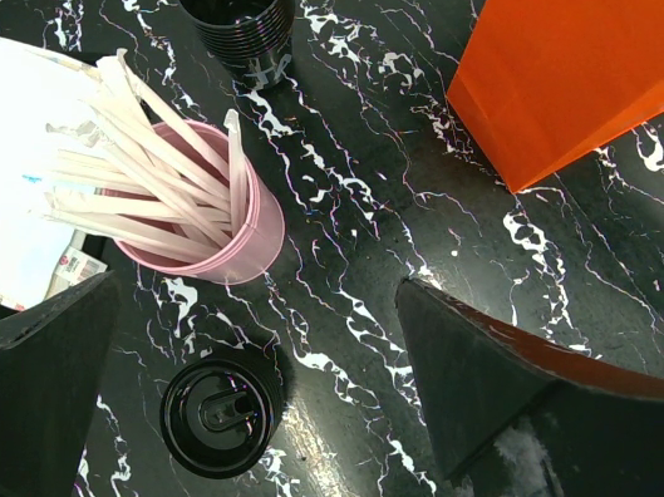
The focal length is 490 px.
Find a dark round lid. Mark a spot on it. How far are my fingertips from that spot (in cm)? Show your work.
Where the fingertips would meet: pixel (257, 287), depth ≈ 14.9 cm
Dark round lid: pixel (219, 417), depth ≈ 38.9 cm
Ahead = object depth - fingertip depth = 38.9 - 14.9 = 24.0 cm
Right of the fingertips ≈ -3.4 cm
Down from the fingertips ≈ 13.5 cm
Distance = sqrt(ahead^2 + right^2 + down^2) = sqrt(24.0^2 + (-3.4)^2 + 13.5^2) = 27.7 cm
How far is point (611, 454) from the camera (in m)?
0.06
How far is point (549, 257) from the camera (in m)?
0.42
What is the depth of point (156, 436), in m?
0.46
